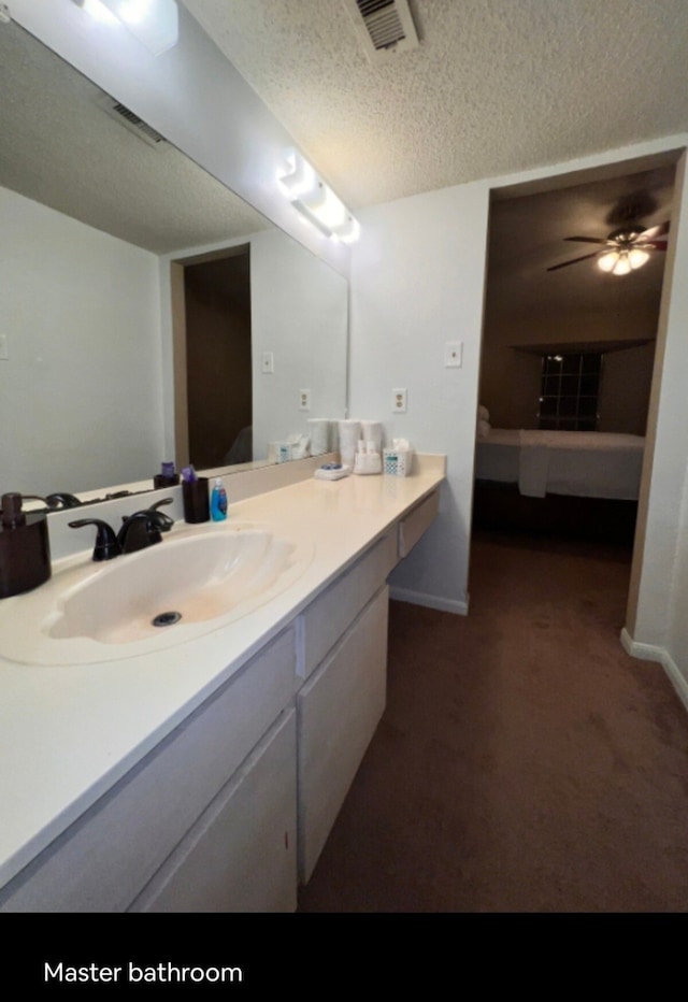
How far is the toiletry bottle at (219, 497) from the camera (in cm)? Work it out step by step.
Endpoints: (218, 478), (218, 522)
True size ≈ 12.4 cm
Size in pixels = 522 - 478 = 44 px
Focal length ≈ 400 px
Distance = focal length · true size / size in pixels = 400 · 12.4 / 44 = 112.7 cm
